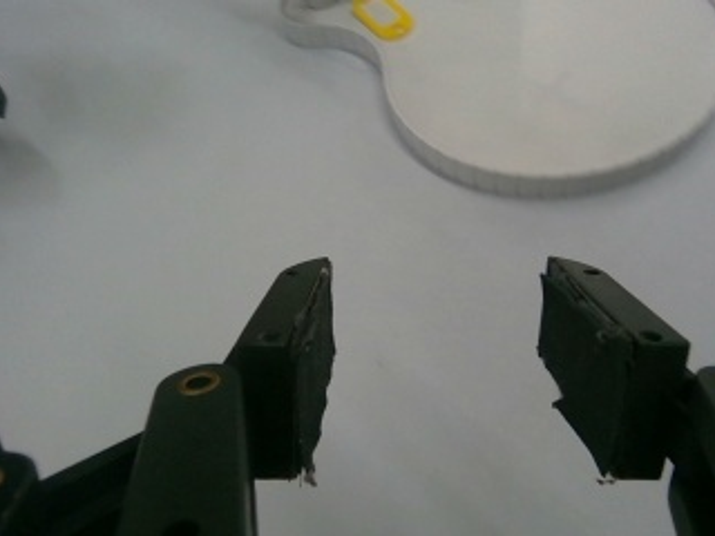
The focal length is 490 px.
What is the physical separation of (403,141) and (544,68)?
79 millimetres

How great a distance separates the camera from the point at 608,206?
20.4 cm

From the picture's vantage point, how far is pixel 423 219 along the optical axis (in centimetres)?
22.6

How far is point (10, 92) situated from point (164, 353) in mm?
266

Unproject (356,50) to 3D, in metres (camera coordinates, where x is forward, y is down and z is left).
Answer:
(0.290, -0.130, 0.000)

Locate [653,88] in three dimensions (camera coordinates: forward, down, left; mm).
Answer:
(214, -84, -138)

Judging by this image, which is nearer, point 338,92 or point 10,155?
point 338,92

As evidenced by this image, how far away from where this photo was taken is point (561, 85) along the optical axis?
0.227 metres

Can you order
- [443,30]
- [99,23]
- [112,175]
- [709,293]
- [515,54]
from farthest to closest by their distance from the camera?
[99,23] → [112,175] → [443,30] → [515,54] → [709,293]

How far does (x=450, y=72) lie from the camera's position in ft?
0.816

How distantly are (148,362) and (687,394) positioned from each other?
220mm

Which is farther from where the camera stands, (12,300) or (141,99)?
(141,99)

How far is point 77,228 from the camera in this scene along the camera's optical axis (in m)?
0.284

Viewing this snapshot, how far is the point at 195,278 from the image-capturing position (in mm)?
246

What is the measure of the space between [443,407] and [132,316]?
6.20 inches

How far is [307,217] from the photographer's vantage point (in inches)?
9.65

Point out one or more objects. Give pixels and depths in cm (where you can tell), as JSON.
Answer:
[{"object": "tag", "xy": [383, 18]}, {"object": "plate", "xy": [561, 101], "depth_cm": 22.2}]

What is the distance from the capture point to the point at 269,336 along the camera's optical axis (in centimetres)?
7.5
